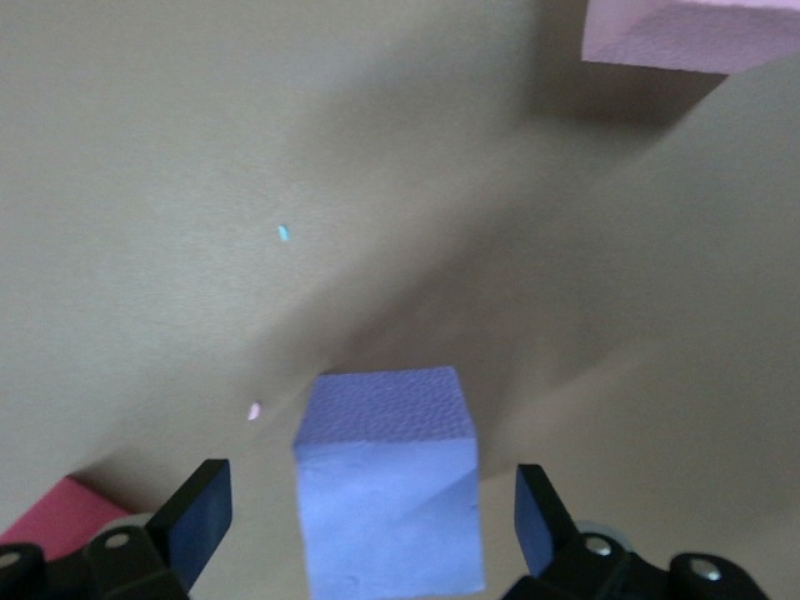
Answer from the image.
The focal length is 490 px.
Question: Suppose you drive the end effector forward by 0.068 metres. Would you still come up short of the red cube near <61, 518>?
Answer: No

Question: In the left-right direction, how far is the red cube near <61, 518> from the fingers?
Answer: 13.1 centimetres left

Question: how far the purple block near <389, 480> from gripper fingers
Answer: About 1.7 centimetres

